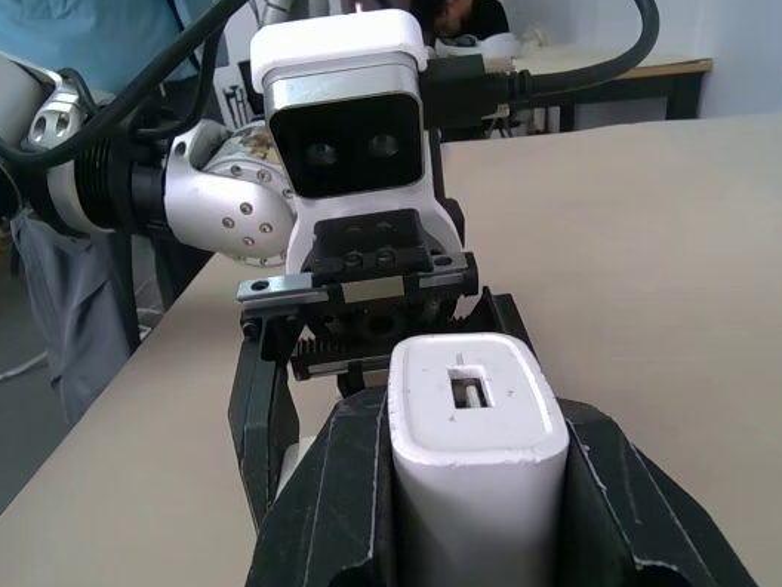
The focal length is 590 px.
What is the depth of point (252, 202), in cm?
27.0
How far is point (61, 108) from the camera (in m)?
0.262
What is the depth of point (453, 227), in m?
0.190
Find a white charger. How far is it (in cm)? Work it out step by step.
Location: (473, 442)
Edge pixels: (400, 509), (559, 509)
Size in pixels = 559 − 400 = 159 px
Physical size ≈ 2.0 cm
Depth = focal length × physical size ÷ size in pixels = 590 × 2.0 ÷ 159 = 7.4 cm
